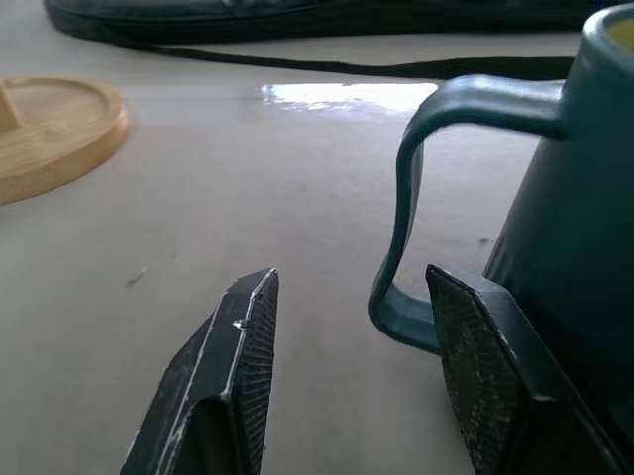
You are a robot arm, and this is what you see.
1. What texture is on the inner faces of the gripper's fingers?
The inner faces are covered in fine ridges.
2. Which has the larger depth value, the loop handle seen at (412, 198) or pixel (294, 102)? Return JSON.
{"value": "pixel (294, 102)"}
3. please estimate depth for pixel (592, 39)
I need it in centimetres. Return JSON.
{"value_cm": 6.1}
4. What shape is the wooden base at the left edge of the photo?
Round, like a disc
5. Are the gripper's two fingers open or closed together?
The fingers are open, with a wide gap between them.
